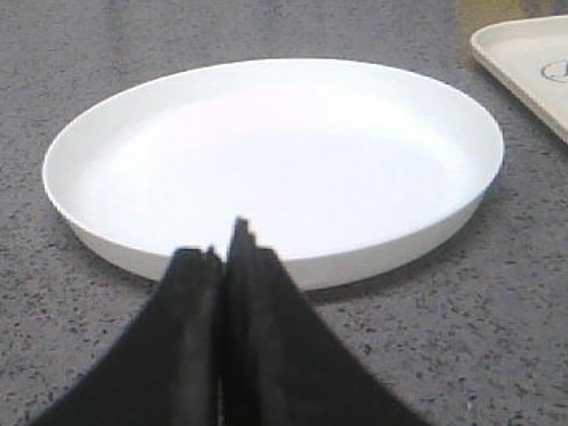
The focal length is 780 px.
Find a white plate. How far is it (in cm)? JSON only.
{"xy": [356, 165], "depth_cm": 34.0}
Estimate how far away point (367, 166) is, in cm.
33.8
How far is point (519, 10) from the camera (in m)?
0.532
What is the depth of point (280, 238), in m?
0.290
